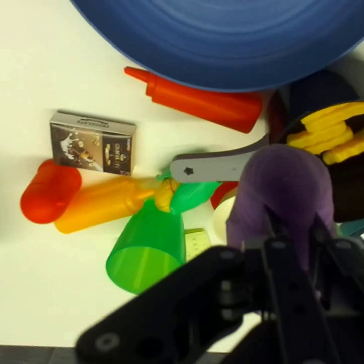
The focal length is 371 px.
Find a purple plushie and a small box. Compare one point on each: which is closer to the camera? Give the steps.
Purple plushie: at (288, 177), depth ≈ 16.2 cm
Small box: at (94, 144), depth ≈ 33.9 cm
Comparison: 16.2 < 33.9
Closer to the camera: purple plushie
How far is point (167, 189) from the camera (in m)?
0.353
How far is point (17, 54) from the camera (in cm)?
31.3
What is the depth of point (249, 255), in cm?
12.9
